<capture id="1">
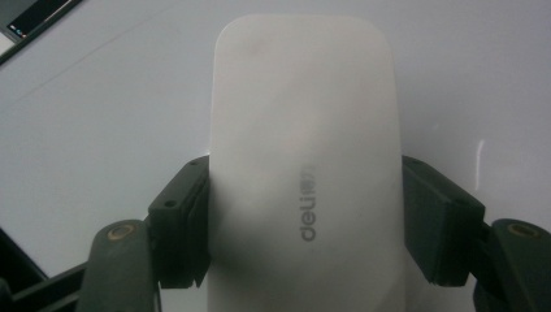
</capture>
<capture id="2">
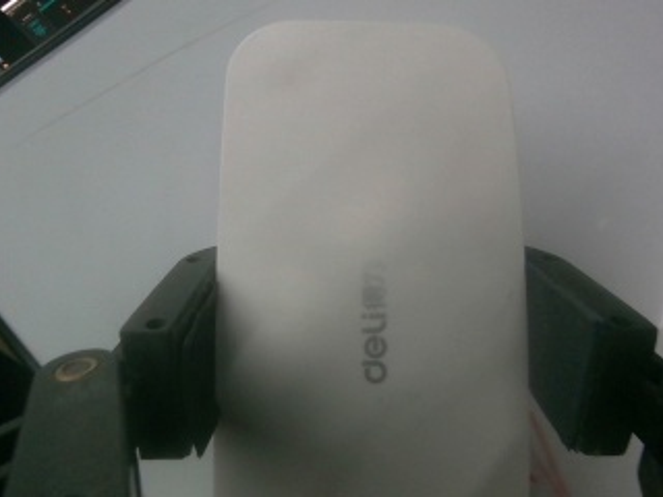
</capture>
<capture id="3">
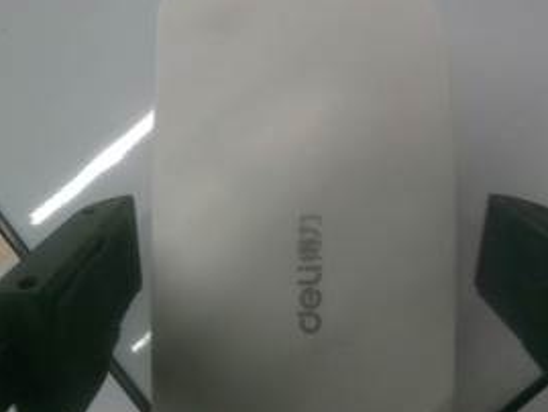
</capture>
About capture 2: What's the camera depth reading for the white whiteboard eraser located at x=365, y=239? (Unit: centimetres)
Approximately 8.9 centimeters.

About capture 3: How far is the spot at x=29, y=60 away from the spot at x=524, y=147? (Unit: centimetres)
My estimate is 13.0 centimeters.

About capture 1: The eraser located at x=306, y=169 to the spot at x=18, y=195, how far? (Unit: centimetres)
The distance is about 11.5 centimeters.

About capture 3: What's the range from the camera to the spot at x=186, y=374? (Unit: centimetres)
About 8.7 centimeters from the camera.

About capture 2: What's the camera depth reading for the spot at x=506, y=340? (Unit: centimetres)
About 8.9 centimeters.

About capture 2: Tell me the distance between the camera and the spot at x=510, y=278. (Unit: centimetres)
About 9.0 centimeters from the camera.

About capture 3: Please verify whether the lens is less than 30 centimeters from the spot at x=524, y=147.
yes

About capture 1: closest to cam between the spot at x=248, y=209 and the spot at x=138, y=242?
That would be the spot at x=138, y=242.

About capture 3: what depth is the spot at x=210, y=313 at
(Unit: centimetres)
The spot at x=210, y=313 sits about 8.8 centimeters away.

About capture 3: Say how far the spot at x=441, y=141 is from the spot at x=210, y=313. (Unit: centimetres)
That's roughly 5.9 centimeters.

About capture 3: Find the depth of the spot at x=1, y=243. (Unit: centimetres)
About 37.0 centimeters.

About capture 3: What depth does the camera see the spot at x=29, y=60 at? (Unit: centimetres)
It's about 10.9 centimeters away.

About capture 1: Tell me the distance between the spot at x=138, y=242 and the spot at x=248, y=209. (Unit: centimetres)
approx 3.3 centimeters

